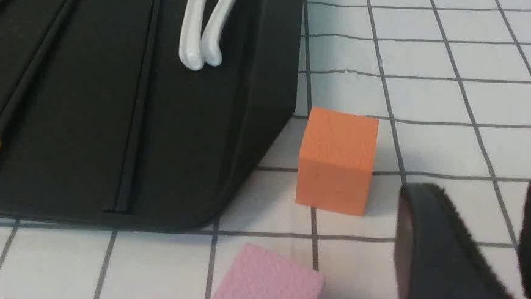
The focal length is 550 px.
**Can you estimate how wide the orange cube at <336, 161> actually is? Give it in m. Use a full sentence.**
The real width of the orange cube at <336, 161> is roughly 0.037 m.

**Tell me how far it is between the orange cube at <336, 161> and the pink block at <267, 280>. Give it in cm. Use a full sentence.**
A string stretched from the orange cube at <336, 161> to the pink block at <267, 280> would measure 6.9 cm.

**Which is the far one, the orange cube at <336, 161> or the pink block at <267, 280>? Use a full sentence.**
When the orange cube at <336, 161> and the pink block at <267, 280> are compared by camera distance, the farther is the orange cube.

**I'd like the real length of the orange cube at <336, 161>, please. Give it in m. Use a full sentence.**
Along its longest axis, the orange cube at <336, 161> measures 0.053 m.

